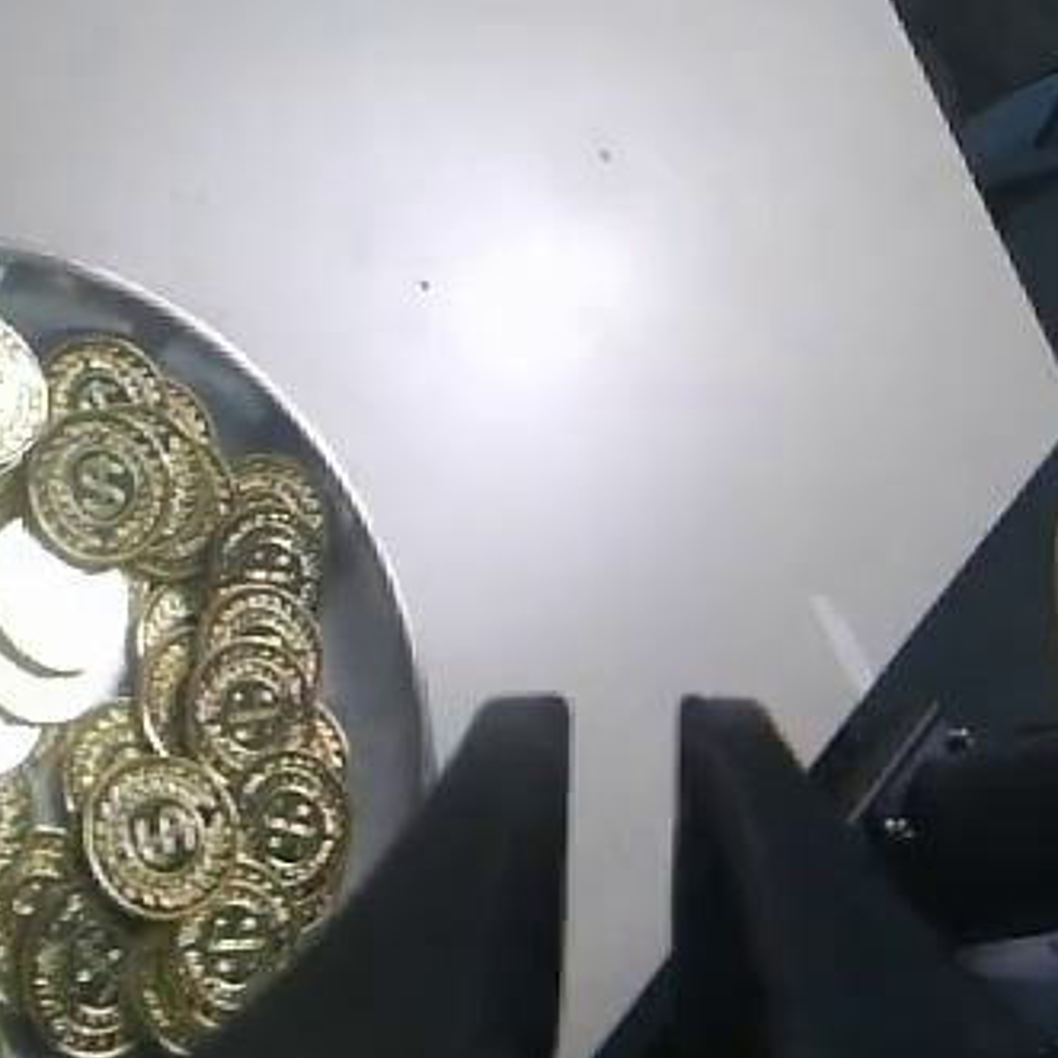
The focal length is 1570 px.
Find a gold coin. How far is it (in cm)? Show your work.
Position in the image: (158, 819)
Opposite edges: (161, 759), (161, 918)
Span in pixels = 918 − 759 = 159 px
Physical span ≈ 3.2 cm
Distance from the camera = focal length × physical span ÷ span in pixels = 1570 × 3.2 ÷ 159 = 31.6 cm
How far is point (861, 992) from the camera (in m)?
0.08
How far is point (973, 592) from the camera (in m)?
0.69
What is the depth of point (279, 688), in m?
0.36
